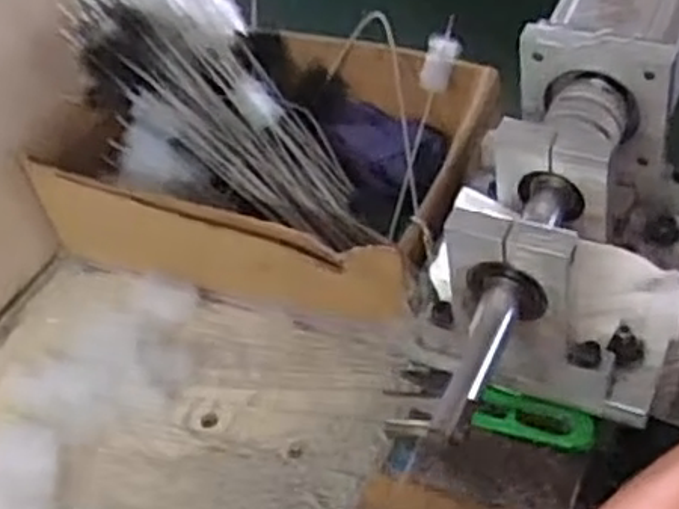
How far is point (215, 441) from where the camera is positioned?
1.946 ft

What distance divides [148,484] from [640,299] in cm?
30.0

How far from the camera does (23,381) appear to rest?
24.50 inches

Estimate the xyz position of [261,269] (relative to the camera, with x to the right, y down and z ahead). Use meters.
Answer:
(-0.047, 0.009, 0.603)

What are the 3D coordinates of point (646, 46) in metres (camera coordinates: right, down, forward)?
(0.166, -0.113, 0.495)

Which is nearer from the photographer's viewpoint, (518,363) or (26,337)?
(518,363)

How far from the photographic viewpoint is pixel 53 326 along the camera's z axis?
0.65m

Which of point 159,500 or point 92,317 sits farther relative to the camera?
point 92,317

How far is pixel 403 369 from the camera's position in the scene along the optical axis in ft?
1.79

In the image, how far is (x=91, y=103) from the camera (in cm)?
67.3

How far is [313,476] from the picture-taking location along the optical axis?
56.2cm

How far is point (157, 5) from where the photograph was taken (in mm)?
684

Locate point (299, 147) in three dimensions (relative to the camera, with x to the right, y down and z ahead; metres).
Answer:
(-0.027, -0.075, 0.662)

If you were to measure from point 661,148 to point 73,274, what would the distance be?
1.390 ft

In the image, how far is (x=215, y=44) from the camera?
694 mm

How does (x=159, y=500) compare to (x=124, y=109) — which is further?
(x=124, y=109)

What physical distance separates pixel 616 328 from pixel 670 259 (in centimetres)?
6.9

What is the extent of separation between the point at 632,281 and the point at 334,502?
209 mm

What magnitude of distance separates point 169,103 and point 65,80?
8.6 cm

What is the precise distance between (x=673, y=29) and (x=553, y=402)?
22.0 cm

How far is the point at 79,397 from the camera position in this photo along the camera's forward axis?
23.93 inches

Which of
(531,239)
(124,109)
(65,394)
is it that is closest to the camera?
(531,239)

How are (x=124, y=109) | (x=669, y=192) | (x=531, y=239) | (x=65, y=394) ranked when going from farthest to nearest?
(x=124, y=109)
(x=65, y=394)
(x=669, y=192)
(x=531, y=239)
